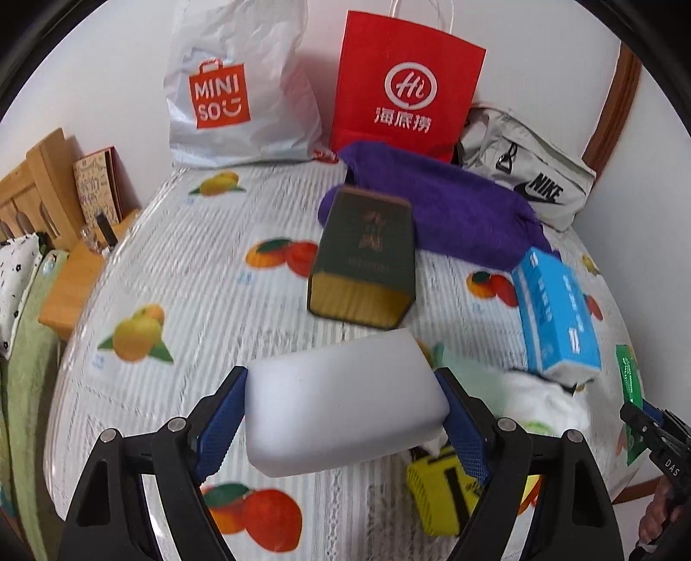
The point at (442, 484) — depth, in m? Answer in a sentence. The distance from the camera to the point at (442, 484) is 0.140 m.
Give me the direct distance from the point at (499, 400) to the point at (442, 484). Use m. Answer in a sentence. The straight-line distance between the point at (499, 400) and the point at (442, 484) is 0.076 m.
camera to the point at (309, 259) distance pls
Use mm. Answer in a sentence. Along the camera's viewing axis, the point at (309, 259) is 271 mm out.
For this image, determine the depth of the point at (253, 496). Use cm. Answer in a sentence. The range from the camera to the point at (253, 496) is 14.1 cm.
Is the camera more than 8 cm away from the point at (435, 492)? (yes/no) Yes
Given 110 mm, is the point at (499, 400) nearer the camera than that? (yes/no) No
